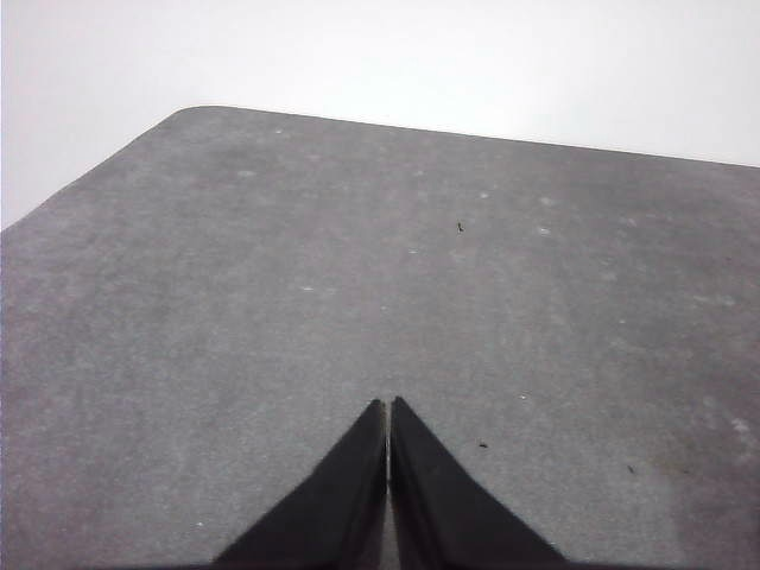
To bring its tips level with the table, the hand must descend 118 millimeters.
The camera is 209 millimeters above the table.
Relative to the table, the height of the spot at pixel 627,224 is 0 millimeters.
